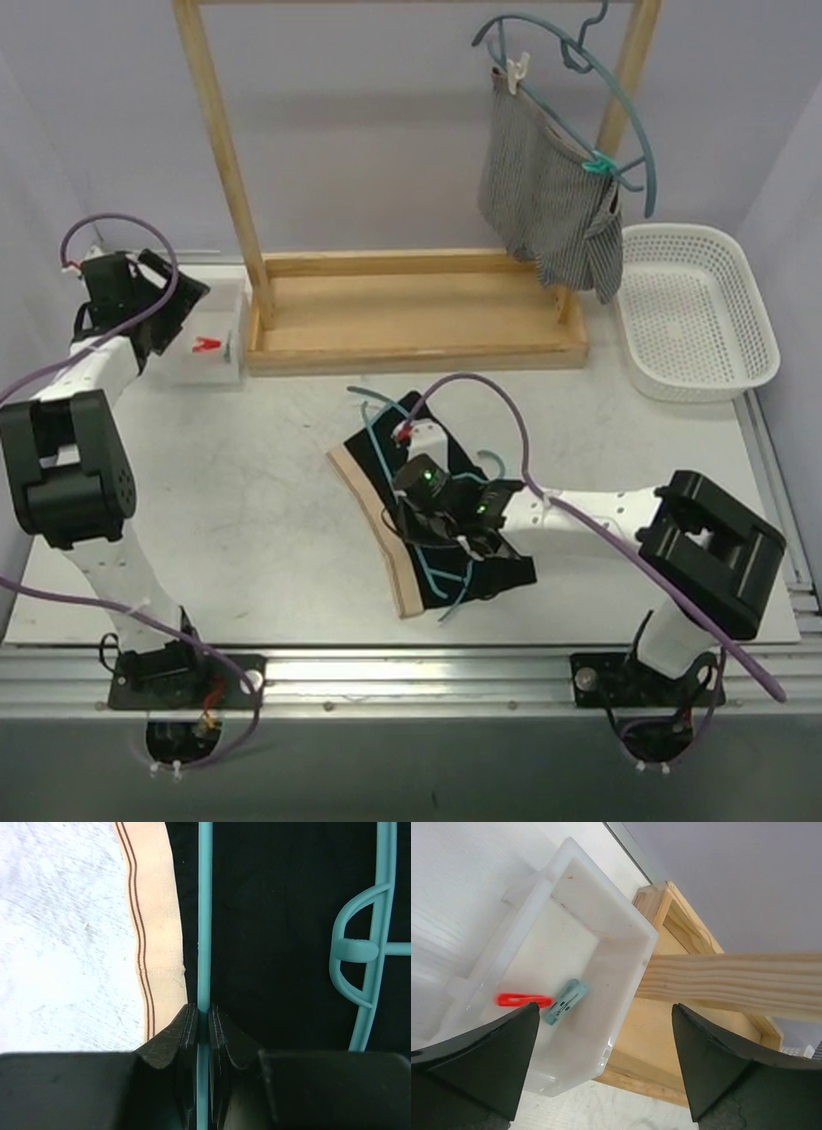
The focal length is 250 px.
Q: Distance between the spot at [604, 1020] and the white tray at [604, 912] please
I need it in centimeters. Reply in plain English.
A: Measured in 3D, the distance from the spot at [604, 1020] to the white tray at [604, 912] is 9.8 centimeters.
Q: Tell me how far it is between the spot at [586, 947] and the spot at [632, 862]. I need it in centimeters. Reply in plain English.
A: The segment joining the spot at [586, 947] and the spot at [632, 862] has a length of 13.8 centimeters.
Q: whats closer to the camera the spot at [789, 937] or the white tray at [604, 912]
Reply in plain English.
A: Of the spot at [789, 937] and the white tray at [604, 912], the shallower in depth is the white tray at [604, 912].
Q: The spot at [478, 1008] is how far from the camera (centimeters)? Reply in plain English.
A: The spot at [478, 1008] lies at roughly 14.7 centimeters from the camera.
